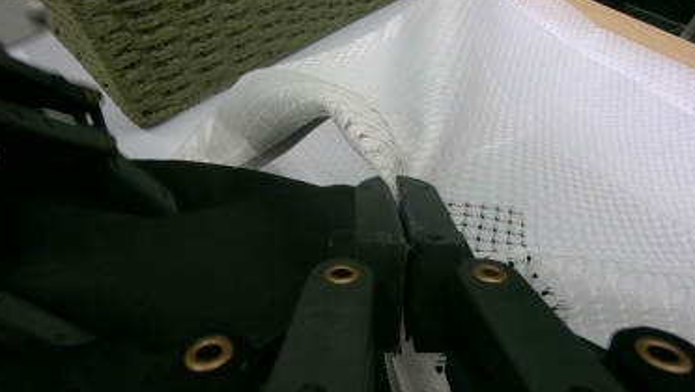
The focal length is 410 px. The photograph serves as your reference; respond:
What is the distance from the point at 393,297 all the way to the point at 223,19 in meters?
0.27

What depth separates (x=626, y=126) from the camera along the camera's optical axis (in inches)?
11.38

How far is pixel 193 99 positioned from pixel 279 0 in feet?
0.33

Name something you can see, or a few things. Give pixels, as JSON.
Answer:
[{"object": "black garment", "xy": [195, 243]}]

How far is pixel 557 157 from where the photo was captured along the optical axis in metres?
0.27

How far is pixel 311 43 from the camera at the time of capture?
35.7cm

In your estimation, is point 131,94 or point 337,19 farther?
point 337,19

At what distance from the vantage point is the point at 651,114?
0.972ft

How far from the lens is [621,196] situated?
25.1 centimetres

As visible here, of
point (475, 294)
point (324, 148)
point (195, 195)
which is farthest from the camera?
point (324, 148)

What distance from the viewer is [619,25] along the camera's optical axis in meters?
0.40

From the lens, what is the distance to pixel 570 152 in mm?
273

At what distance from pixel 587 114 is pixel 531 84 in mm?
46

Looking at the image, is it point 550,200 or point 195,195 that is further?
point 550,200

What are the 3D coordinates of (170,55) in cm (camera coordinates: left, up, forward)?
(12.0, 9.6, 27.5)

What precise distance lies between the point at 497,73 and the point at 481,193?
0.403ft

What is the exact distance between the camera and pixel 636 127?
0.29 meters

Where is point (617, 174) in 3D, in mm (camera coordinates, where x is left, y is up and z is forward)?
(-179, 14, 263)
